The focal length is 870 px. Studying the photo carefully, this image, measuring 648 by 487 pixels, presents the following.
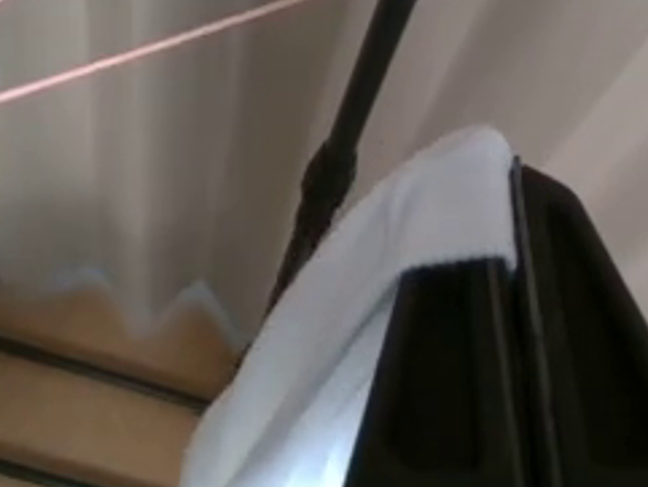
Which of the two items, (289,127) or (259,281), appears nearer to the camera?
(289,127)

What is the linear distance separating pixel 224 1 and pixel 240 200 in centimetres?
33.5

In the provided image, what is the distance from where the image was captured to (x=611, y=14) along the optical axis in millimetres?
667

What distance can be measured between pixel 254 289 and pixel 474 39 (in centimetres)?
55.8

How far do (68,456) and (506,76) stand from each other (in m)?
0.853

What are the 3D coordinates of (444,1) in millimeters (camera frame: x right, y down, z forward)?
(107, -212, 755)

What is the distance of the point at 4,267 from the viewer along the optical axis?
1.301 meters

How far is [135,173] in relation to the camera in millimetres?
1016

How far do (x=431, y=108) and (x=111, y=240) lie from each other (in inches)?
21.01

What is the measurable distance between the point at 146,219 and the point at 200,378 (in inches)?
14.18

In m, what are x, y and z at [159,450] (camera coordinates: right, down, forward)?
(-0.233, 0.302, 1.312)

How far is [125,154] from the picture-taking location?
99.9 cm

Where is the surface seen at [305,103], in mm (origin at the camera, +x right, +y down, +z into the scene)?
(-15, -137, 864)

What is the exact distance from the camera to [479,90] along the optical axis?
0.828 metres

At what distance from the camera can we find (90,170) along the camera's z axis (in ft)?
3.758

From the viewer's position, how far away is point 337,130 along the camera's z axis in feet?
1.821

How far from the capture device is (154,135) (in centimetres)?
96.4

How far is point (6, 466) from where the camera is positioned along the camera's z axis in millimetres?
1257

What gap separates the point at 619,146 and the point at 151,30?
1.485 feet
